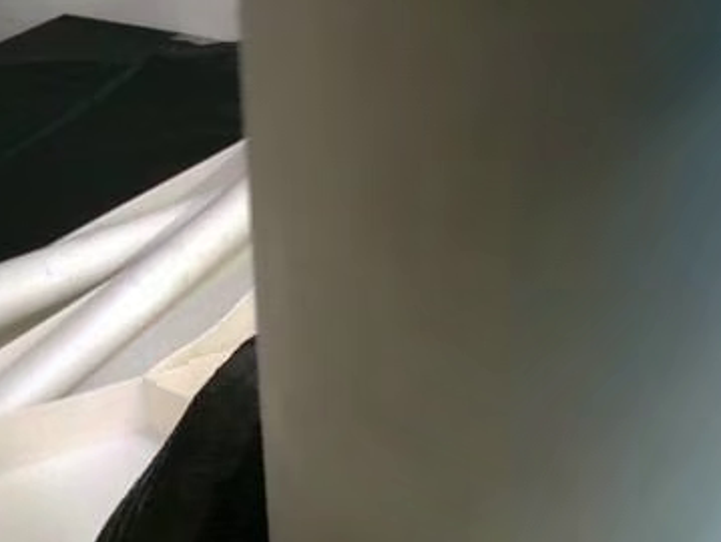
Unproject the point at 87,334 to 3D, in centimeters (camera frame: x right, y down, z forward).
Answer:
(-12.6, 2.9, 38.3)

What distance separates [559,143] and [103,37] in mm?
856

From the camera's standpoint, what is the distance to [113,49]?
2.629 ft

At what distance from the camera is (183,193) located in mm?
510

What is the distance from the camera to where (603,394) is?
0.05 meters

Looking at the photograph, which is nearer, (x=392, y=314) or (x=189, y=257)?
(x=392, y=314)

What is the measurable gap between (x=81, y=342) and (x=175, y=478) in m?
0.33

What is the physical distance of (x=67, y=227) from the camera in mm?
542

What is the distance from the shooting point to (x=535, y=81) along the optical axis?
4.5 centimetres

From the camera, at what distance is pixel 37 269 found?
16.09 inches

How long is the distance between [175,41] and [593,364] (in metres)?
0.82

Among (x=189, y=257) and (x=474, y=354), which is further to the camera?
(x=189, y=257)

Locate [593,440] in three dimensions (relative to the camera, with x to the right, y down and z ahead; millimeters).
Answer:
(16, 11, 55)

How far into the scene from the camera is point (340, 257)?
5.4cm

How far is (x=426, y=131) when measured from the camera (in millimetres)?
48

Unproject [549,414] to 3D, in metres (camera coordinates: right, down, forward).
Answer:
(0.013, 0.010, 0.054)

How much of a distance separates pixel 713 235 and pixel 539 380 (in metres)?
0.01

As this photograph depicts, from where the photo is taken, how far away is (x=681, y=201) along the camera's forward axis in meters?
0.05

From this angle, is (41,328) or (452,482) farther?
(41,328)
